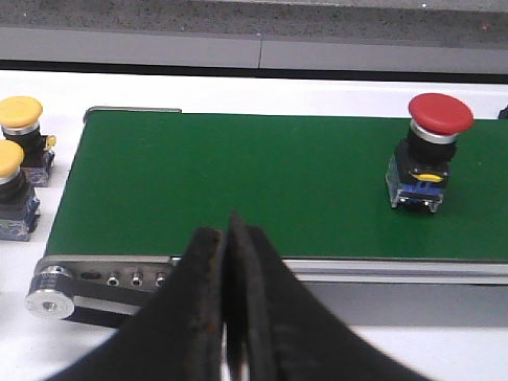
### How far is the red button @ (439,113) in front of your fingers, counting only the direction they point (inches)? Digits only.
8.6

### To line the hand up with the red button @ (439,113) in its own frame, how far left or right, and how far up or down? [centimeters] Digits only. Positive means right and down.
(+14.0, +2.6)

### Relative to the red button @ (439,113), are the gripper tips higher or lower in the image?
lower

